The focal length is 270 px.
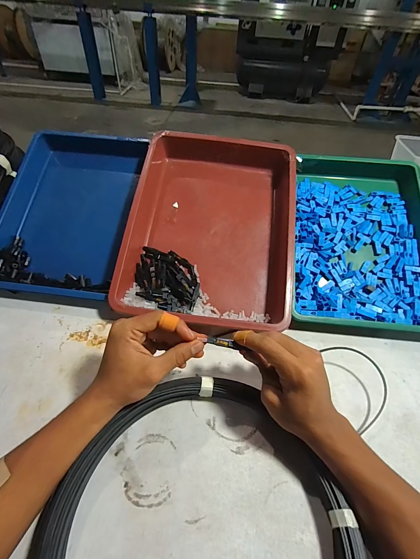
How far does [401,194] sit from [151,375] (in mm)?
546

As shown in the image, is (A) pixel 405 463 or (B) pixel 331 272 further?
(B) pixel 331 272

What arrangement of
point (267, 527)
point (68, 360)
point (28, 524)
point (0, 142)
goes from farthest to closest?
1. point (0, 142)
2. point (68, 360)
3. point (267, 527)
4. point (28, 524)

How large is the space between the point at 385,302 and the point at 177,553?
0.425 m

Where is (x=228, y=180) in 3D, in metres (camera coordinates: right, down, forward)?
(0.037, -0.196, 0.538)

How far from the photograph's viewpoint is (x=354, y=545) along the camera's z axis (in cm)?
23.7

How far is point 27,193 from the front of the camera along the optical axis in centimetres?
50.3

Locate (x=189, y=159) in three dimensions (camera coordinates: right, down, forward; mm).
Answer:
(-42, -240, 545)

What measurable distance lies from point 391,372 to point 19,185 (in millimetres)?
680

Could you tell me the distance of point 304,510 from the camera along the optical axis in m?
0.276

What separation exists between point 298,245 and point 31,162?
513mm

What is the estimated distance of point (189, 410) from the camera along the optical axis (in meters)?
0.338

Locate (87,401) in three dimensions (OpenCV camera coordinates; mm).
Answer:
(-123, 122, 272)

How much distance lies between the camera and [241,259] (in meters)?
0.473

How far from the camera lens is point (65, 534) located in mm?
242

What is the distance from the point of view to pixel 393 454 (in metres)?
0.315

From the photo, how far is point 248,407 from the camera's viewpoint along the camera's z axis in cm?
34.8

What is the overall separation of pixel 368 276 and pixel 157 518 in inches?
17.36

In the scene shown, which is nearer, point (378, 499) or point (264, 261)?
point (378, 499)

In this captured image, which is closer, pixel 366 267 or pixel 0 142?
pixel 366 267

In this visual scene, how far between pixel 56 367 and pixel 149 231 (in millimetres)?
254

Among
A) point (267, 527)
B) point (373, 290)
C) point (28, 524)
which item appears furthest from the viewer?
point (373, 290)

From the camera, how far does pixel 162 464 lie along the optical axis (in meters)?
0.298
